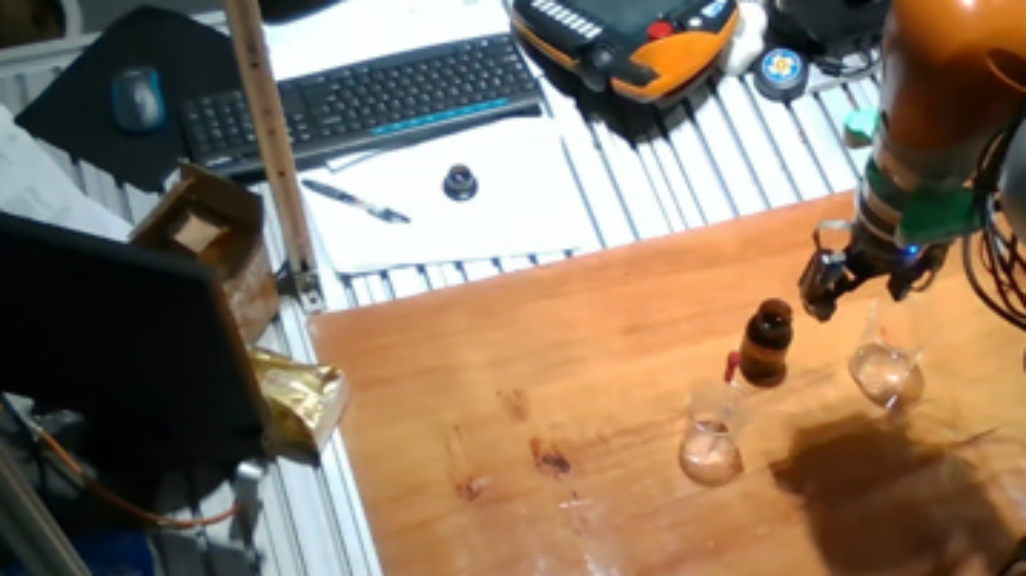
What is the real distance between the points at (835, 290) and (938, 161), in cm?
23.2
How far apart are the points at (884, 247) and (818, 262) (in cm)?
7.2
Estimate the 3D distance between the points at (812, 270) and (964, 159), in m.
0.23
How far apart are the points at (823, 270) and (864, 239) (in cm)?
5.0
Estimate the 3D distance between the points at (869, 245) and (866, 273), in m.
0.05
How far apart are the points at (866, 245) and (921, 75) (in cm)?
24.5
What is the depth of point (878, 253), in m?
1.21
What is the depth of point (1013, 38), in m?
0.95
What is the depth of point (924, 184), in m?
1.10
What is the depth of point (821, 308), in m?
1.31
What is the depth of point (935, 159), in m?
1.06
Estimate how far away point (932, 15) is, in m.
0.96
